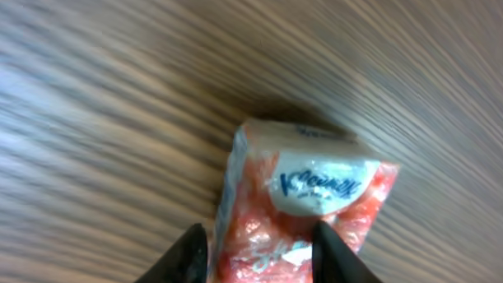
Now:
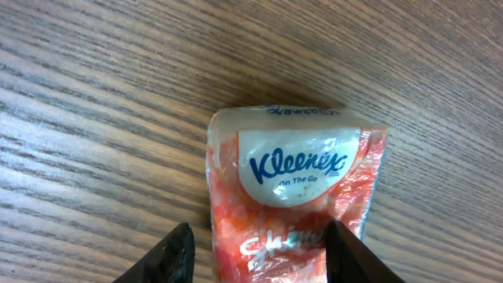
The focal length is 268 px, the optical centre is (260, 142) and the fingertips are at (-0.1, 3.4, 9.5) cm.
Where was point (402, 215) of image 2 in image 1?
[403, 227]
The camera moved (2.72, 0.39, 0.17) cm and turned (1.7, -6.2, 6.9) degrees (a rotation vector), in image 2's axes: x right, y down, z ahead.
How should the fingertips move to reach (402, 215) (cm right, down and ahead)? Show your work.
In image 1: (403, 227)
Lens distortion: small
Corrected for the turn = (403, 227) rotated by (-1.7, 6.2, -6.9) degrees = (455, 221)
Disparity in x = 455 − 402 = 53 px
Pixels from centre = 455 − 260 = 195 px
Depth = (focal length × move right − pixels from centre × move ahead) / disparity = (268 × 2.72 − 195 × 0.17) / 53 = (728.96 − 33.15) / 53 = 695.81 / 53 = 13.1 cm
Right of the camera = (x − centre x) × depth / focal length = (402 − 260) × 13.1 / 268 = 6.9 cm
Down from the camera = (y − centre y) × depth / focal length = (215 − 142) × 13.1 / 268 = 3.6 cm
From the fingertips = (right, down, depth) − fingertips = (6.9, 3.6, 13.1) − (-0.1, 3.4, 9.5) = (7.0, 0.2, 3.6) cm
If I closed now, would that point be between the fingertips? no
